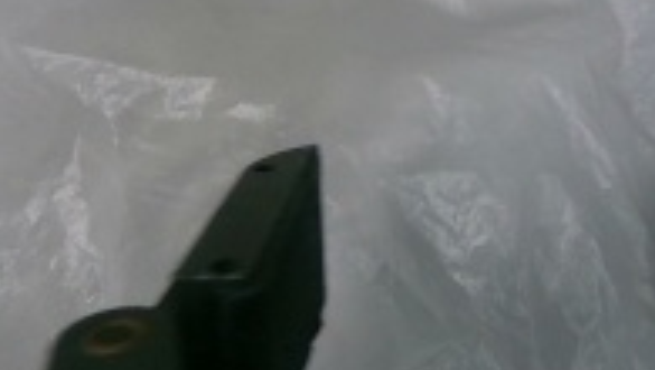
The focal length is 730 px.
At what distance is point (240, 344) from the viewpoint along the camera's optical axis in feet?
0.249

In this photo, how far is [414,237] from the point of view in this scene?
0.379 ft

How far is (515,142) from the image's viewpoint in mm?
110

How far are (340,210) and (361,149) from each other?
1.1 centimetres

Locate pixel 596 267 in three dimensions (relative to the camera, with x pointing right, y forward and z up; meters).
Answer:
(0.038, 0.100, -0.012)

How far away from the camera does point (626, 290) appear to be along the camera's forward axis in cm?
9.8

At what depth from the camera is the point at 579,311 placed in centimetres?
10.0

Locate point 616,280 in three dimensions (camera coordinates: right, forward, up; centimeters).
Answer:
(4.1, 9.9, -1.4)

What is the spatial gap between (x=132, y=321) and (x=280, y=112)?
71 millimetres

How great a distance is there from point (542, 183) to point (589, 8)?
0.040 metres

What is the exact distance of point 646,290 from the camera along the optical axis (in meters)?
0.098

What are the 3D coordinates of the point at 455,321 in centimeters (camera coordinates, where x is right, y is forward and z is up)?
(2.0, 11.1, -2.1)

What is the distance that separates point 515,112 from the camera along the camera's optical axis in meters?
0.111

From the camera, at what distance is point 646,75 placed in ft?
0.384

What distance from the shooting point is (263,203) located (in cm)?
9.2
